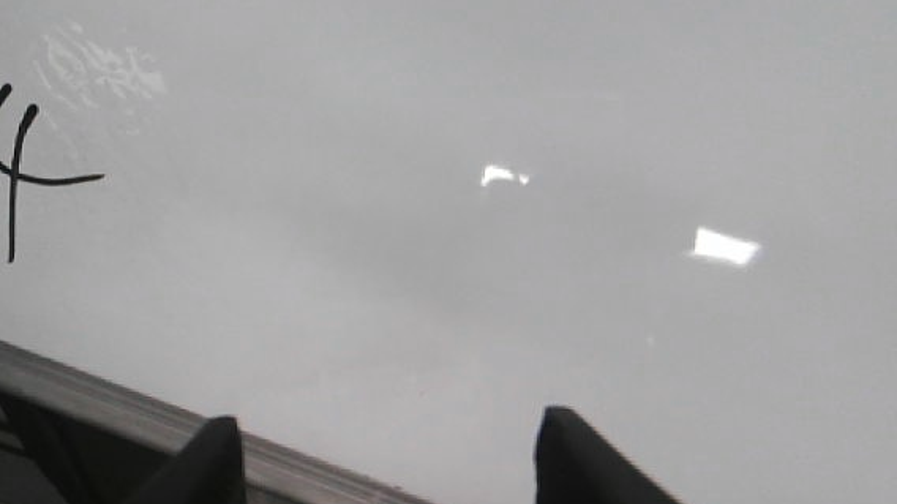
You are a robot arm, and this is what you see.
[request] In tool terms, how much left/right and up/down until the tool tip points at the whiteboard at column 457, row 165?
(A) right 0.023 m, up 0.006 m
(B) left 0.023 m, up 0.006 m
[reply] A
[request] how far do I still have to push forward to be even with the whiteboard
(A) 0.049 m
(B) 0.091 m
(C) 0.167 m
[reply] C
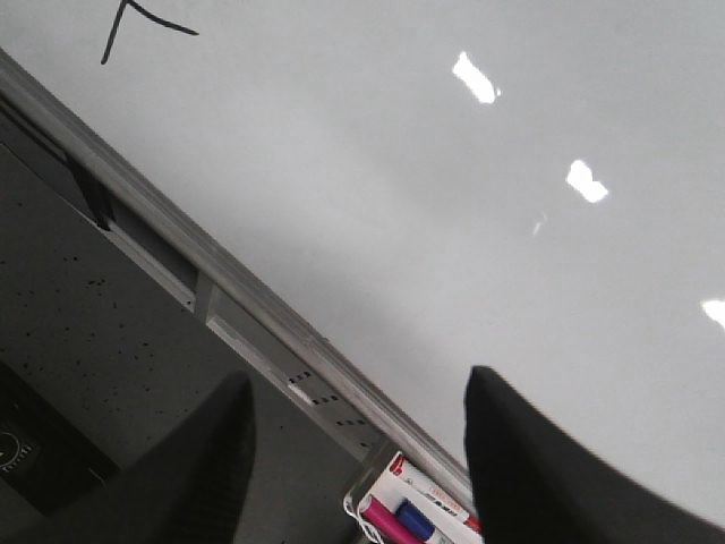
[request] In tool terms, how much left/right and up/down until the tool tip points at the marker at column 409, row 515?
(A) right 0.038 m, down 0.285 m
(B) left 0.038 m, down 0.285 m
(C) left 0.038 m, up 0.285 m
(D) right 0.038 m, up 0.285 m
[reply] A
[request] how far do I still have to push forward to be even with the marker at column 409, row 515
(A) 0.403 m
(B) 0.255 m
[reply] B
